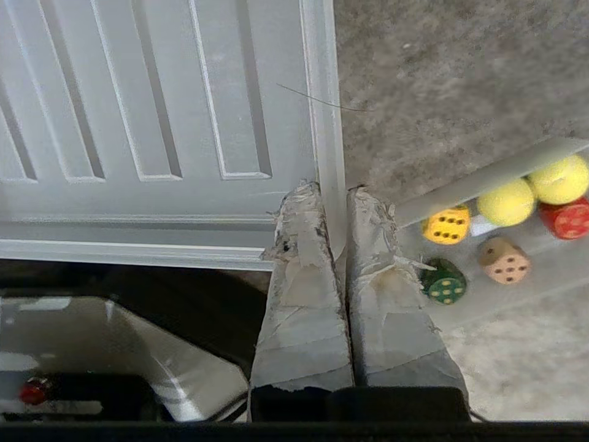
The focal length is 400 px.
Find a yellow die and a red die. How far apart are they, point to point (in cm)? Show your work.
Yellow die: pixel (446, 226), depth ≈ 51.7 cm
Red die: pixel (569, 220), depth ≈ 50.0 cm
Gap across the image ≈ 15.2 cm
Depth gap = 51.7 − 50.0 = 1.7 cm
Total distance = √(gap across the image² + depth gap²) = √(15.2² + 1.7²) = 15.3 cm
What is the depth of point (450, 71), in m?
0.49
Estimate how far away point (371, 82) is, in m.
0.50
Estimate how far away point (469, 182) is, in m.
0.52
